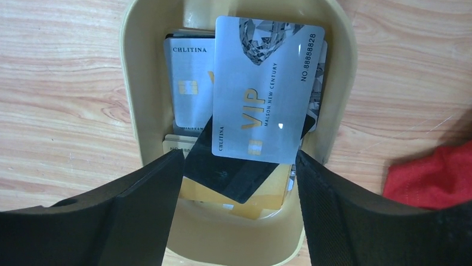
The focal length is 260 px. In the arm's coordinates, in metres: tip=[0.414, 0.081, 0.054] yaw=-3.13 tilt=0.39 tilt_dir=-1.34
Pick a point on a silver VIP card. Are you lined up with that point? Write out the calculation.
Silver VIP card: pixel (267, 52)
Going straight down, the gripper lands at: (239, 143)
Error right in the picture ~ 0.016 m
Error up in the picture ~ 0.056 m
Picture right, in the arm's axes = (cos(yaw), sin(yaw)) = (cos(-3.13), sin(-3.13)) = (-1.000, -0.012)
Picture up, in the arm's axes = (-sin(yaw), cos(yaw)) = (0.012, -1.000)
Move = error right * picture right + error up * picture up = 0.016 * (-1.000, -0.012) + 0.056 * (0.012, -1.000) = (-0.015, -0.056) m
New position = tip + move = (0.414, 0.081) + (-0.015, -0.056) = (0.399, 0.025) m
Length of the move = sqrt((-0.015)**2 + (-0.056)**2) = 0.058 m
Lined up (within 0.02 m)? 0.058 >= 0.02, so no
